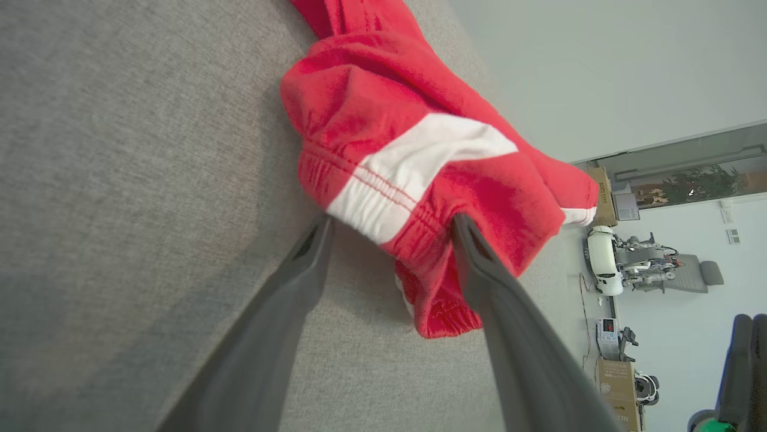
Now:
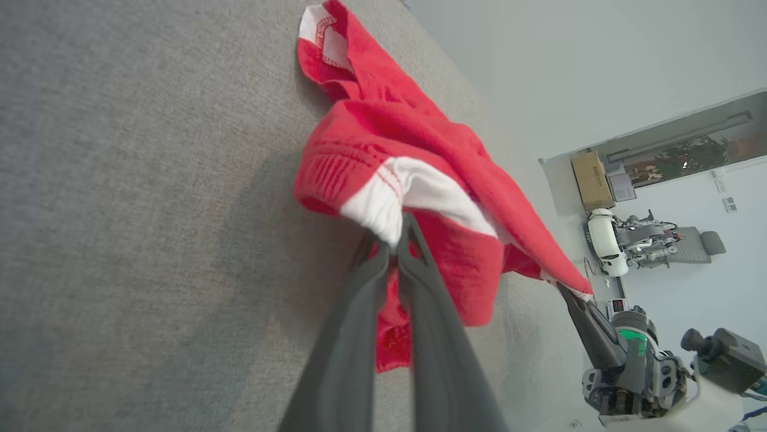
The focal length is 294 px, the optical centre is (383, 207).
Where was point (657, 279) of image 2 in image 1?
[651, 304]
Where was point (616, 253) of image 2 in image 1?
[612, 272]
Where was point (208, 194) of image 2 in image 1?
[70, 78]
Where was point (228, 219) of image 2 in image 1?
[97, 120]
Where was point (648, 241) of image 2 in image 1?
[646, 264]
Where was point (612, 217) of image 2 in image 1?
[613, 236]
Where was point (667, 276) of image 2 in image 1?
[661, 301]
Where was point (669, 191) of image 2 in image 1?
[673, 215]
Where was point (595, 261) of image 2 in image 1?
[591, 278]
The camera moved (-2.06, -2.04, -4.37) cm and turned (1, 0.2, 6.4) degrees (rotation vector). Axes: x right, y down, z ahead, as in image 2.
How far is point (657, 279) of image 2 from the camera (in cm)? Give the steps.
Match in image 1: (651, 304)
Lens distortion: too large to triangulate
Depth by eye ≈ 284.7 cm
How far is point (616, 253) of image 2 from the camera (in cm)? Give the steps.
Match in image 1: (612, 272)
Lens distortion: small
With the camera's turn undone = (612, 272) rotated by (-1, -0.2, -6.4) degrees = (617, 251)
Shift in y = 251 - 253 = -2 px, too small to triangulate
Depth by eye ≈ 249.8 cm
